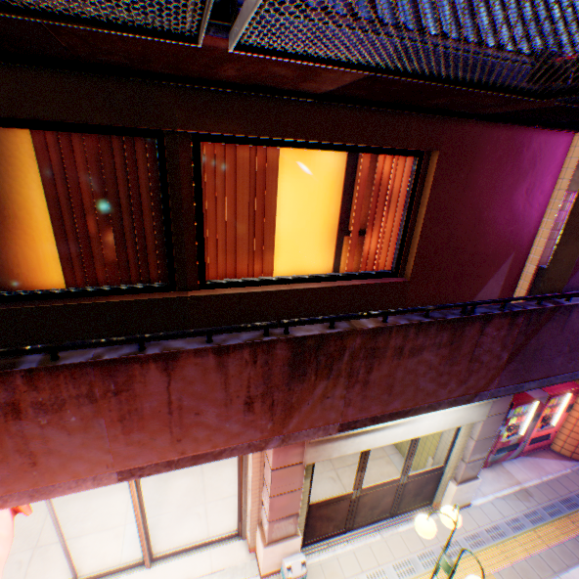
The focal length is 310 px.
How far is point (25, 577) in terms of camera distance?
508cm

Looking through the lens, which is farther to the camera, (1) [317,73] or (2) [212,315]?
(2) [212,315]

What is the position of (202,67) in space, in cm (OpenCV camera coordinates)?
(-64, -164, 232)

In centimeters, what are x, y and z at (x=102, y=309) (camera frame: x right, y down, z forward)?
(-196, 21, 321)

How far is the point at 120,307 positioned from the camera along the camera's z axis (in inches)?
129

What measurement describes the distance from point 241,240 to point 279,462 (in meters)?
3.15

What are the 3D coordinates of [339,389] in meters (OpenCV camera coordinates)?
(0.46, 0.93, 2.90)

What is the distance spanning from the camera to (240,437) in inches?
107

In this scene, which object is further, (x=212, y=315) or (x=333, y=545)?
(x=333, y=545)

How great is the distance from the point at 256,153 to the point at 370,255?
209cm

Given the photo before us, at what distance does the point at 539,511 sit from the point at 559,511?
468mm

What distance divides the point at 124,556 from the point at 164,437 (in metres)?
5.09

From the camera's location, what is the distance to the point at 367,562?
5.71 meters

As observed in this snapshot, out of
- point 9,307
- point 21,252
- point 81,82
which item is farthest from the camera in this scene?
point 21,252

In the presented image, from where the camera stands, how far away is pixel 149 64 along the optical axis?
2287 millimetres

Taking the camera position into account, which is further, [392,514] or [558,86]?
[392,514]

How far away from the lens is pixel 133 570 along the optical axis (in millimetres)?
5278

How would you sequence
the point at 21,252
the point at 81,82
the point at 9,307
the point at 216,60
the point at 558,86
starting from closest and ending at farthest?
the point at 216,60 < the point at 558,86 < the point at 81,82 < the point at 9,307 < the point at 21,252

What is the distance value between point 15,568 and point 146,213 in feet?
22.0

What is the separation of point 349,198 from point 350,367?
2.49 metres

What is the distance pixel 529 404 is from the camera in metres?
7.47

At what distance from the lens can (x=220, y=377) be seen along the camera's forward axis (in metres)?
2.41

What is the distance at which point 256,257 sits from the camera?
3936 millimetres
